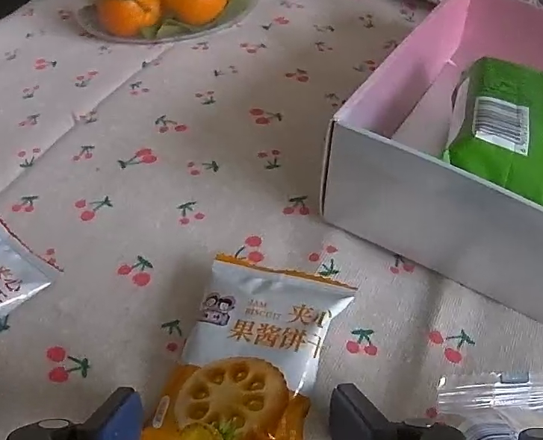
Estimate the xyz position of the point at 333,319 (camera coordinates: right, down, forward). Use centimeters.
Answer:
(2.1, 3.3, 18.3)

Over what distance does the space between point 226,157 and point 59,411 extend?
13.3cm

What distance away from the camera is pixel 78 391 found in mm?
162

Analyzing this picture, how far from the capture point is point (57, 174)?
23.8cm

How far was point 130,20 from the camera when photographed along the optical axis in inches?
12.56

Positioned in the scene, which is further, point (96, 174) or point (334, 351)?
point (96, 174)

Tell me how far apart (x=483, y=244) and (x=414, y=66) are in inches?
4.26

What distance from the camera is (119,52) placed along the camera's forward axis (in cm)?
32.3

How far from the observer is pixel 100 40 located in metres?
0.339

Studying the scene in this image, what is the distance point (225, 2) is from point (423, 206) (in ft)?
0.699

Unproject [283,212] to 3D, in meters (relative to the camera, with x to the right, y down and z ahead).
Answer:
(0.005, -0.003, 0.222)

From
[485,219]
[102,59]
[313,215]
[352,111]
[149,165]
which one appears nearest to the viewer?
[485,219]

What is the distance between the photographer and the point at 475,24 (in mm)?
312

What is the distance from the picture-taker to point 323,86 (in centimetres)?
29.1

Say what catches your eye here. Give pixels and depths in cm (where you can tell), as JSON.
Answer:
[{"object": "pink-lined box", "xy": [498, 227], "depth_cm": 16.9}, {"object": "orange-bottomed packet", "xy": [237, 384], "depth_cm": 15.0}, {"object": "clear wrapper", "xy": [513, 399]}]

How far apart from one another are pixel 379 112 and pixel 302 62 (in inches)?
4.07

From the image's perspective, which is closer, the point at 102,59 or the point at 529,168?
the point at 529,168

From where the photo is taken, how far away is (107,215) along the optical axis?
21.9 centimetres
